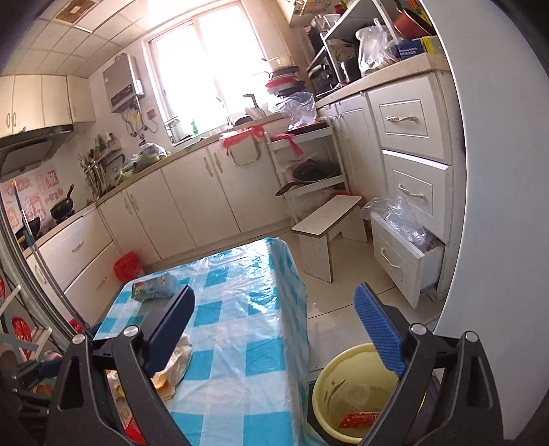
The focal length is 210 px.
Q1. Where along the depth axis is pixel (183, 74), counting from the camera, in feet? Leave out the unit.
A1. 4.9

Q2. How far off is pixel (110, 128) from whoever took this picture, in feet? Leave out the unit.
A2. 4.8

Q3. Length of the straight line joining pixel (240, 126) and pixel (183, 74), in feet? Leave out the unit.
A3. 3.7

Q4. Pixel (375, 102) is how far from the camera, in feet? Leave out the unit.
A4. 1.8

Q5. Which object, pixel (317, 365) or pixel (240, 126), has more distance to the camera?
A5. pixel (240, 126)

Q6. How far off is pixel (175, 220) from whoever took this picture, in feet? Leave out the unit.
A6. 4.7

